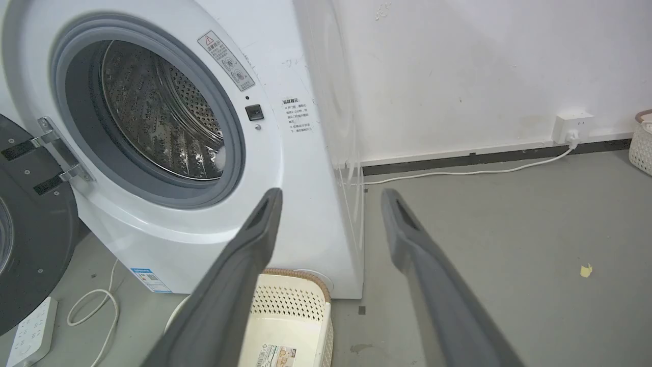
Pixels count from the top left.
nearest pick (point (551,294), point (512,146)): Point (551,294)
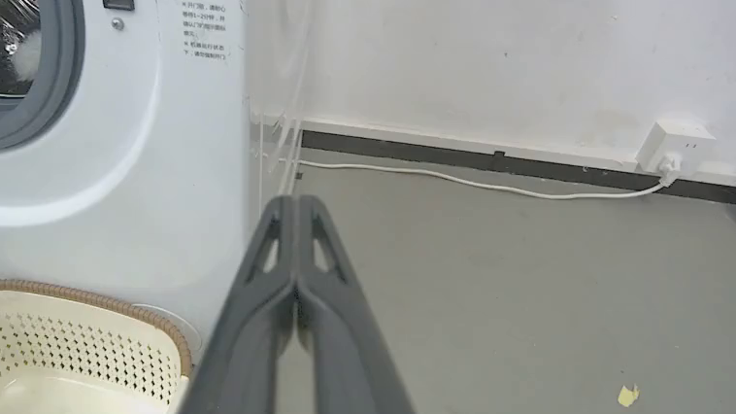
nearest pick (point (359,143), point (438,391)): Point (438,391)
